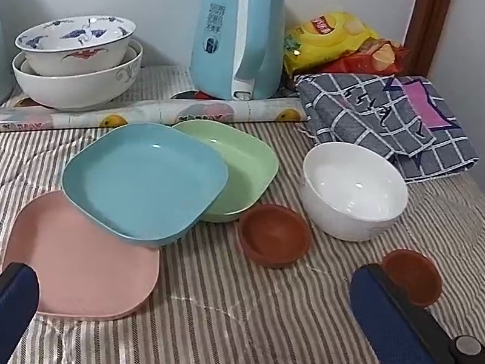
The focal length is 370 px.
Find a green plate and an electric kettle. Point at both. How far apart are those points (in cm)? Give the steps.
Green plate: at (250, 158), depth ≈ 44.8 cm
Electric kettle: at (253, 30), depth ≈ 43.6 cm
Difference across the image ≈ 15.8 cm
Depth difference = 44.8 − 43.6 = 1.2 cm
Straight-line distance = √(difference across the image² + depth difference²) = √(15.8² + 1.2²) = 15.8 cm
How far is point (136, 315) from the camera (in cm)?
29.6
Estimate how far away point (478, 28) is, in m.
0.526
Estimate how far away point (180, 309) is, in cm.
30.5
